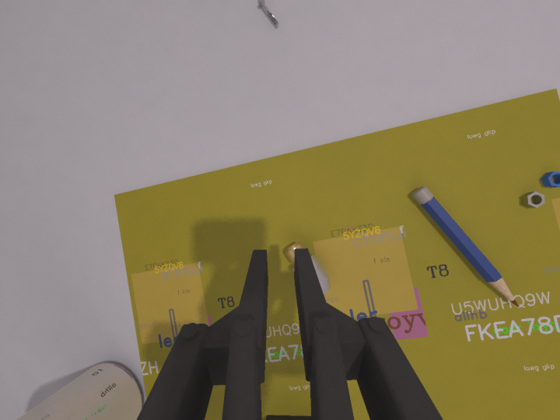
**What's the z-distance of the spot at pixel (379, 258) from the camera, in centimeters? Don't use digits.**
sixteen centimetres

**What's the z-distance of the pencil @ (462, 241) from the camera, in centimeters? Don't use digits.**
fifteen centimetres

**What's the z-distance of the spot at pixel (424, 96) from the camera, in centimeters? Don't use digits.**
sixteen centimetres

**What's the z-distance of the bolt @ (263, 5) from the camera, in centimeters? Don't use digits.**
eighteen centimetres

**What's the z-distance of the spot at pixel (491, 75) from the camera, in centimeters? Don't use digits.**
sixteen centimetres

